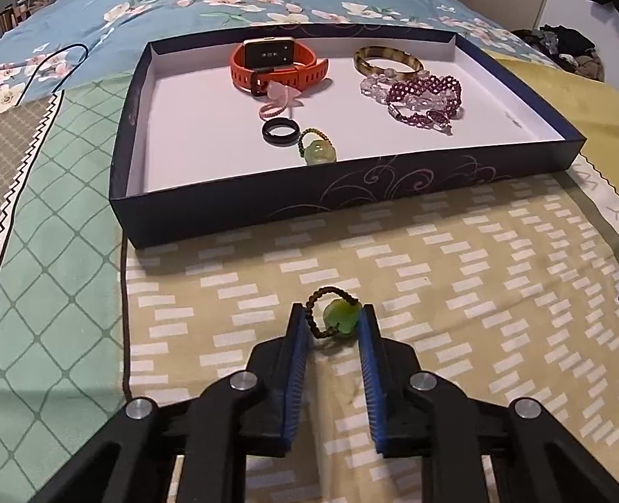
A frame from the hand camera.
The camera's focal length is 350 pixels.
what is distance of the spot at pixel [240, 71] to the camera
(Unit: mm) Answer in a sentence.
Relative to the camera, the spot at pixel [240, 71] sits at a depth of 212 mm.
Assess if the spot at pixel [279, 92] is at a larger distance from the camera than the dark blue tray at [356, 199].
yes
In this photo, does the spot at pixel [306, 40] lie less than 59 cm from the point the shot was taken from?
yes
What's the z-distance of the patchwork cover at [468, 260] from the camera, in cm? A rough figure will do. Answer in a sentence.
The patchwork cover at [468, 260] has a depth from the camera of 15 cm.
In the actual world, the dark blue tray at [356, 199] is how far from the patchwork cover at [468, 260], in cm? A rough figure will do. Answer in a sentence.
A straight line from the dark blue tray at [356, 199] to the patchwork cover at [468, 260] would be 6 cm long.
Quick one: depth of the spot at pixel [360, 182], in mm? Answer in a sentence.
Along the camera's viewing axis, the spot at pixel [360, 182] is 153 mm out.
